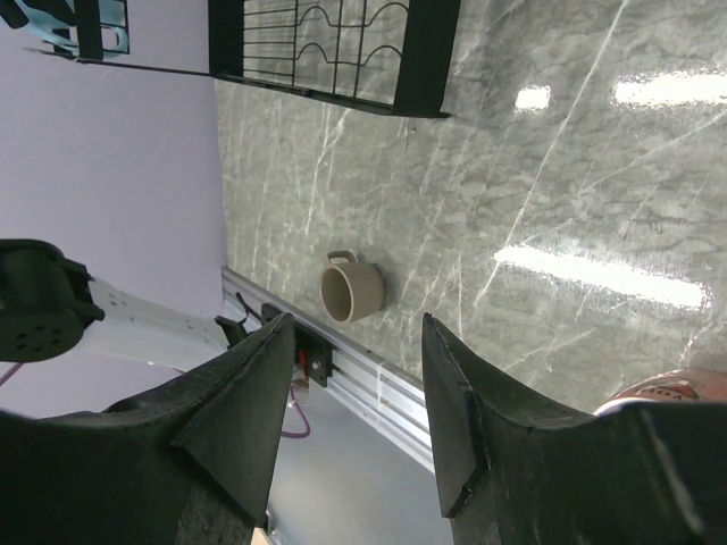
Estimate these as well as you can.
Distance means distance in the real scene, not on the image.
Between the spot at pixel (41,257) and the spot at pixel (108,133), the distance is 41 cm.
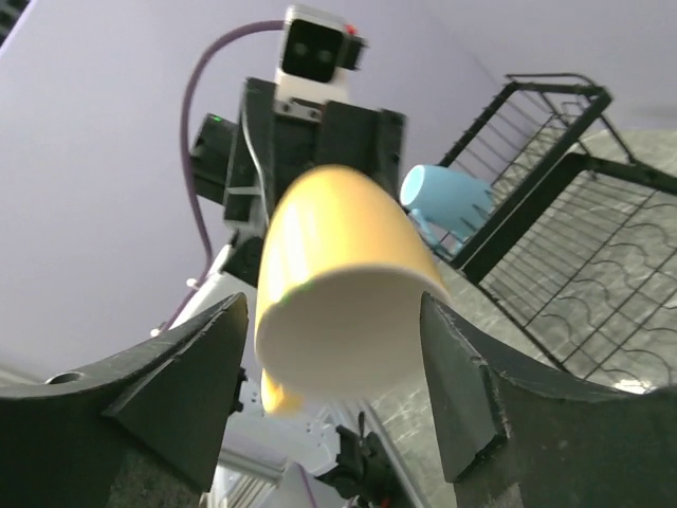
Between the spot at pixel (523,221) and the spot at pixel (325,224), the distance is 67 cm.
